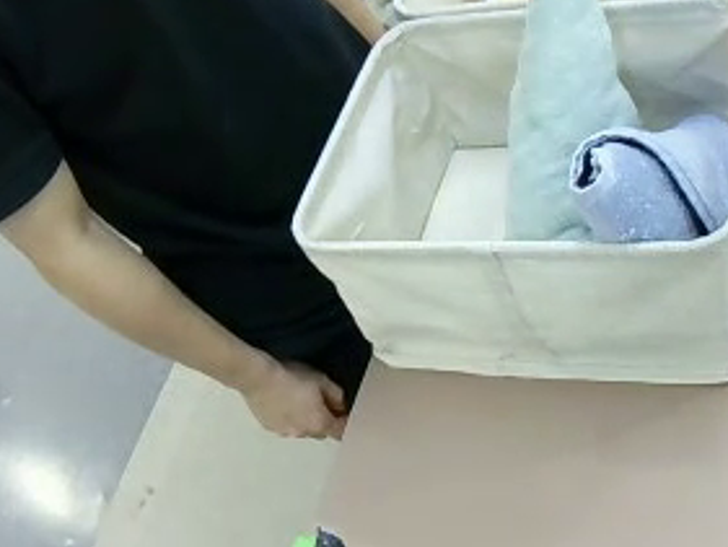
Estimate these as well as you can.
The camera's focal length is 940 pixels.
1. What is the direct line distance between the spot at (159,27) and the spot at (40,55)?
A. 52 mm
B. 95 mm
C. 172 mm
B
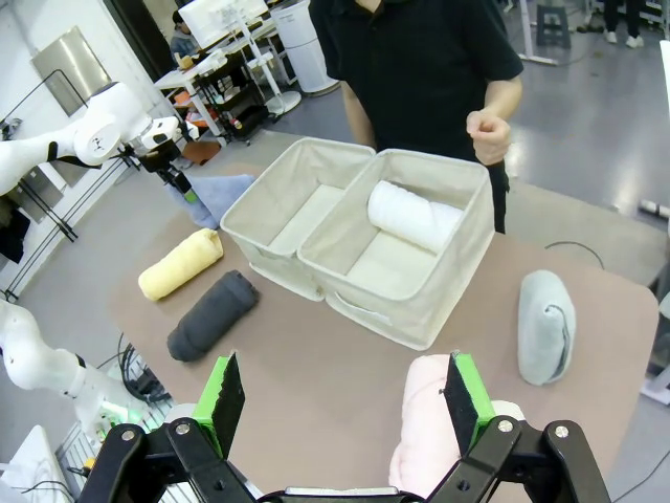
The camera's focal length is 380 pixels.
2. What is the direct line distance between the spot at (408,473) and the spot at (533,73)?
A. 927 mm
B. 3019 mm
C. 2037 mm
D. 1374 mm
B
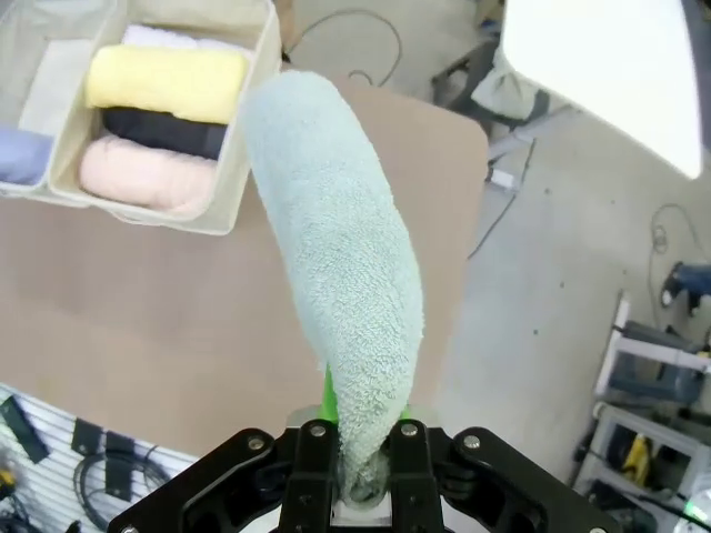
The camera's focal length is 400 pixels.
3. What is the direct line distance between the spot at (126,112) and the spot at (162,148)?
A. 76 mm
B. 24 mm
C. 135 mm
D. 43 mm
A
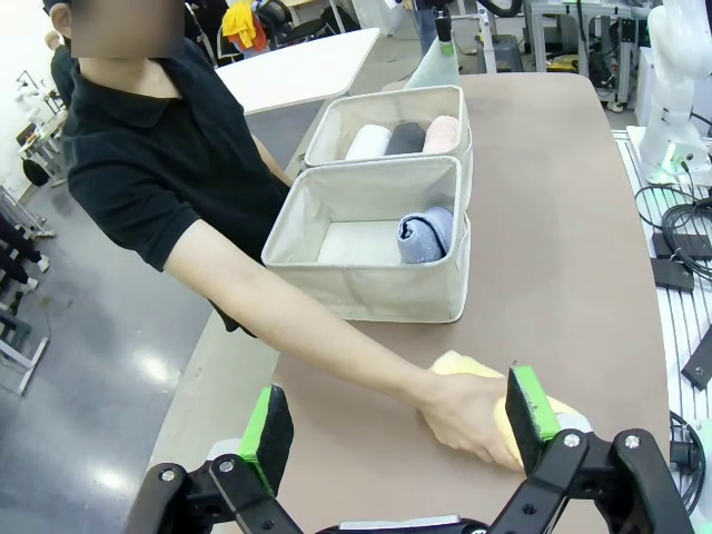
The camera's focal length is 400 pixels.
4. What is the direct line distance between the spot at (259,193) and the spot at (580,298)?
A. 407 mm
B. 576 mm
B
